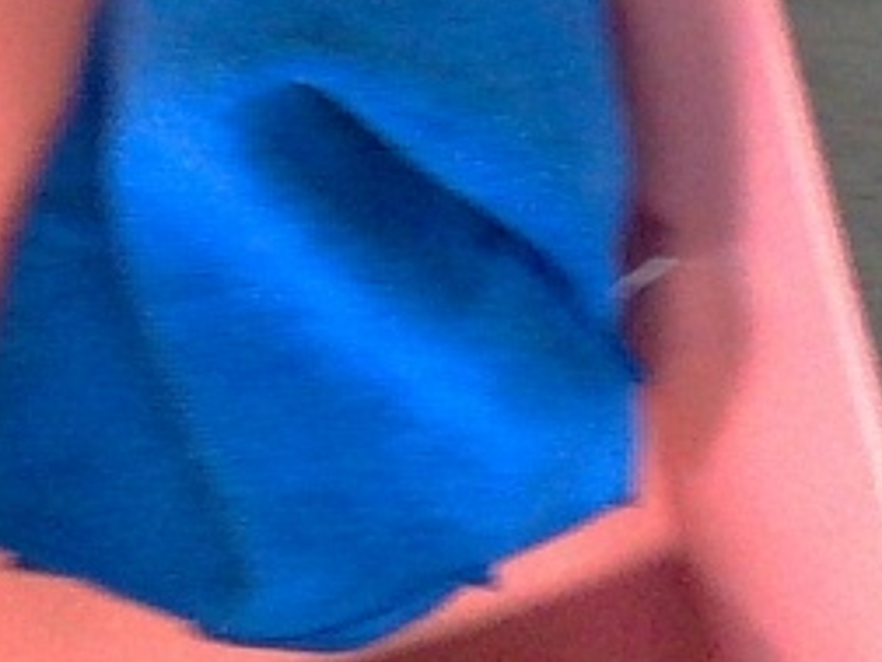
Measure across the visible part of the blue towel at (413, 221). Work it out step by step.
True size ≈ 14.6 cm
Endpoints: (65, 122), (620, 281)
Size in pixels = √((620 − 65)² + (281 − 122)²) = 577 px
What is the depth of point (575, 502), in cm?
32.6
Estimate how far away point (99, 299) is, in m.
0.348
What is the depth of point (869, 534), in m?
0.305
